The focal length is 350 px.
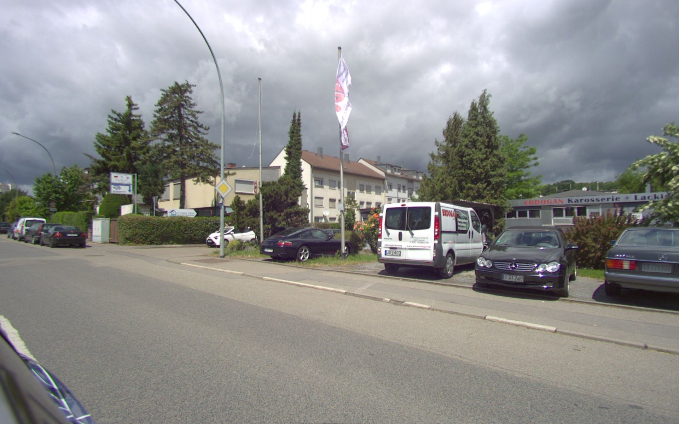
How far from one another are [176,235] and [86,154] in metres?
15.8

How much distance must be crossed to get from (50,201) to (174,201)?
1234 cm

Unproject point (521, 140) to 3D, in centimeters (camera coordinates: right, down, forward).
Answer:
(2065, -753, 3903)

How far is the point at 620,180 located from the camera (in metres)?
58.9

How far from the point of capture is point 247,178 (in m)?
34.9

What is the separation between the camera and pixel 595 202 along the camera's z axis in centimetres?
2801

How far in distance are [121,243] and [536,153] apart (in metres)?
42.9

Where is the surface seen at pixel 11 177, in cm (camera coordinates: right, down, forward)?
(-4984, -492, 5449)

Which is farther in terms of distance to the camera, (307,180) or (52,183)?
(307,180)

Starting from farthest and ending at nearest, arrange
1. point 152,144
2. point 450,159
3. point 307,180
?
point 307,180, point 450,159, point 152,144

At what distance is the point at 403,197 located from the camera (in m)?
65.5

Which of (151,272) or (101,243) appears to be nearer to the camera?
(151,272)

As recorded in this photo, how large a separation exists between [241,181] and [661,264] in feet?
105

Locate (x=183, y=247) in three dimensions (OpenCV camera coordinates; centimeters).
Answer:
(-1002, 235, 2344)

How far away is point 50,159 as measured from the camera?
120 ft

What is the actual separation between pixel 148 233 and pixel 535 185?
126 feet

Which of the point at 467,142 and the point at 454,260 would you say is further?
the point at 467,142

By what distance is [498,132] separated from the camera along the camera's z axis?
93.5 ft

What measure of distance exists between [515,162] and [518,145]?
2.08 meters

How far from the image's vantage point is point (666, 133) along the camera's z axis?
40.4 ft

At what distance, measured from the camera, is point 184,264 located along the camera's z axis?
12929mm

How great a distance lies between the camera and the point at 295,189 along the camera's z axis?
17.6 metres

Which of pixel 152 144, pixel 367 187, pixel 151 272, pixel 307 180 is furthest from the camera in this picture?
pixel 367 187
